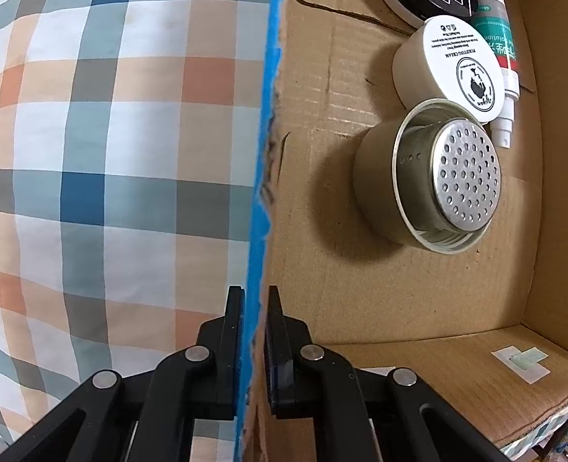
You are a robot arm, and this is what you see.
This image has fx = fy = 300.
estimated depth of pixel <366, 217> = 6.4 in
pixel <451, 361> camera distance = 6.1 in
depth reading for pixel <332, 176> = 6.4 in
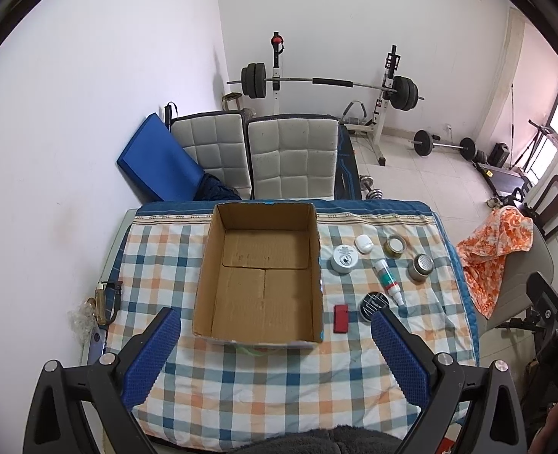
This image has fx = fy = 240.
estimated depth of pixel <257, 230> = 26.9 in
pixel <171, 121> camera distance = 39.3 in
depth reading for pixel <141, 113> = 31.8 in
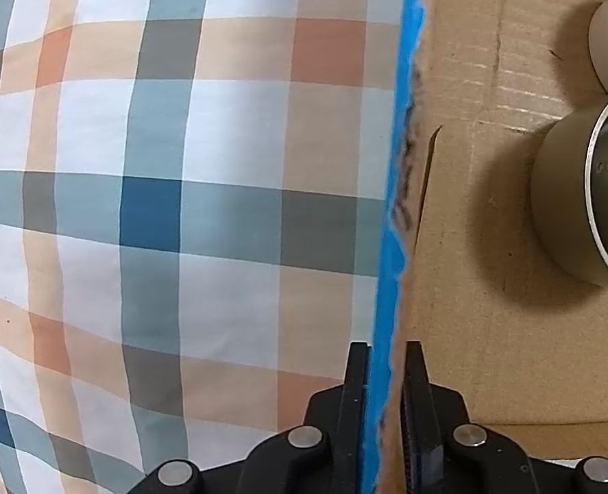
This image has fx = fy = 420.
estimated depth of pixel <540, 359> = 5.9 in
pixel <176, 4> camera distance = 6.7 in
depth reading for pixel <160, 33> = 6.7 in
